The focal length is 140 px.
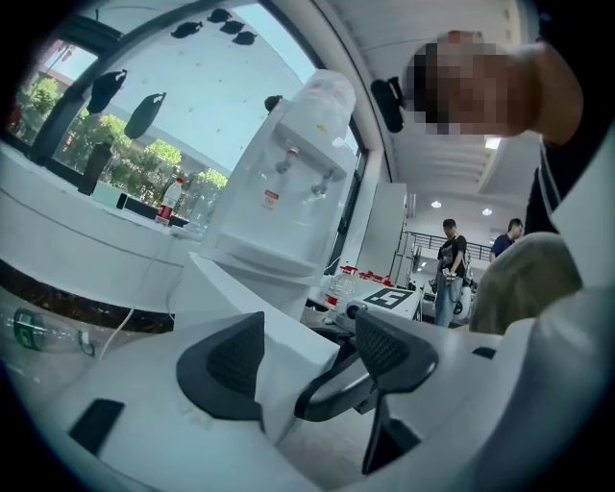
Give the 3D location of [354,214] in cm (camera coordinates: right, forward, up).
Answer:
(61.4, 200.1, 42.2)

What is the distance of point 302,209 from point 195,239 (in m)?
0.411

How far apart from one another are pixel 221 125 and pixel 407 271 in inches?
92.43

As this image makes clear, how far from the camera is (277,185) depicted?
338 millimetres

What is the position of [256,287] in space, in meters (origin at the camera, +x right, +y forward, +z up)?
(-0.129, 0.322, -0.102)

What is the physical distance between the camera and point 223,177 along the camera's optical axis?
2.469ft

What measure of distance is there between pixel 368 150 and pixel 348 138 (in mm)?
636

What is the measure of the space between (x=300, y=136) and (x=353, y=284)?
1073 mm

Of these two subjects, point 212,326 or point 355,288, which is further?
point 355,288

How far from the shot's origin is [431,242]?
6.595 m

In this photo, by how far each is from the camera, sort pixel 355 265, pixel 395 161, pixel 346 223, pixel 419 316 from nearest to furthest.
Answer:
pixel 419 316, pixel 355 265, pixel 346 223, pixel 395 161

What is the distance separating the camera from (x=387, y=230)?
1713 millimetres

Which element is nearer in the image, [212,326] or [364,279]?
[212,326]

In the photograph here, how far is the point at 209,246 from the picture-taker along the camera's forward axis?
0.245 metres

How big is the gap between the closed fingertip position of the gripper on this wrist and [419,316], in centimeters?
14.1

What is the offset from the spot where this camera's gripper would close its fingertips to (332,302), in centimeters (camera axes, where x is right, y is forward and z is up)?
(15.8, 98.2, -40.3)

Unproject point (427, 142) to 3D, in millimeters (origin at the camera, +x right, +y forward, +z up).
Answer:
(1968, 1765, 1728)

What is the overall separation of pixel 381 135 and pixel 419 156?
90.3 cm

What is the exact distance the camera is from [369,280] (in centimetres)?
108.9

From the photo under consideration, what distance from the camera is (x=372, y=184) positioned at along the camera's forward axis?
1.990 metres

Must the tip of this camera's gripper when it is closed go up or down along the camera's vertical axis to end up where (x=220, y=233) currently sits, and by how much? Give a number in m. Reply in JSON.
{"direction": "up", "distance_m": 0.073}

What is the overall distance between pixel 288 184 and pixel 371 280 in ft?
3.291

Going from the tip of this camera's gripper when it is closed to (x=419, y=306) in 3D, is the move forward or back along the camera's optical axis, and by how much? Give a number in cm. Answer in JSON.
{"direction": "forward", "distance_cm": 3.9}

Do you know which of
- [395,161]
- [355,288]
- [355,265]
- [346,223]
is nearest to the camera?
[355,288]

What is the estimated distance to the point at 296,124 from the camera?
0.307 meters

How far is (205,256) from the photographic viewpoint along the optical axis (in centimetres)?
24.2

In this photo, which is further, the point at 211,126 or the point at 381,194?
the point at 381,194
